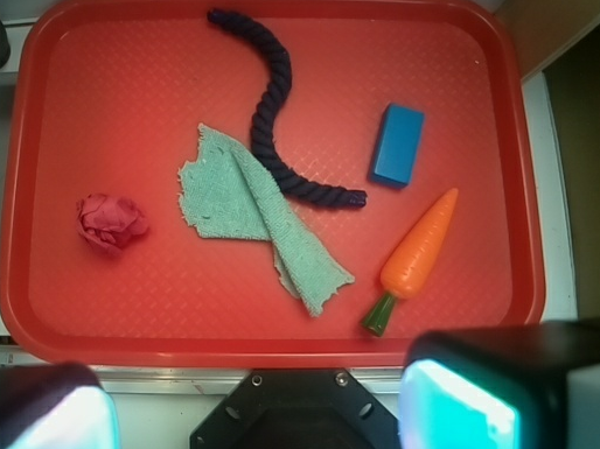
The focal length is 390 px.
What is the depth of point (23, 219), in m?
0.28
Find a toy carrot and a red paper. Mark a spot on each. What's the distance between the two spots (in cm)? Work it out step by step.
Toy carrot: at (416, 254), depth ≈ 27.6 cm
Red paper: at (111, 219), depth ≈ 25.9 cm
Gap across the image ≈ 21.4 cm
Depth gap = 27.6 − 25.9 = 1.7 cm
Total distance = √(gap across the image² + depth gap²) = √(21.4² + 1.7²) = 21.5 cm
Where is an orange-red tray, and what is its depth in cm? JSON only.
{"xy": [118, 77], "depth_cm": 30.2}
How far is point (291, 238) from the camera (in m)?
0.28
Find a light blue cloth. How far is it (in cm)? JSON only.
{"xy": [258, 212], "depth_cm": 28.8}
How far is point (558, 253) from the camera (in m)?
0.29
